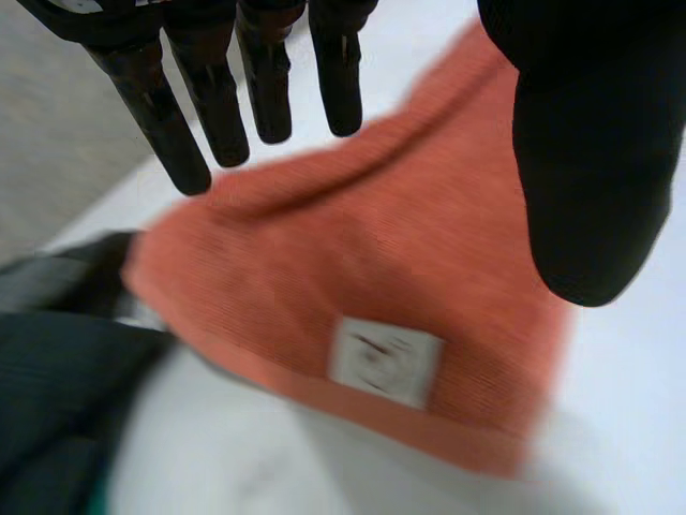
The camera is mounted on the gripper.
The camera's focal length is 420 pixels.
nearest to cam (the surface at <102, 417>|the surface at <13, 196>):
The surface at <102, 417>.
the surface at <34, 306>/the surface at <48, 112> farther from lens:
The surface at <48, 112>.
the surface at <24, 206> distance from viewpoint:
58.5 cm.
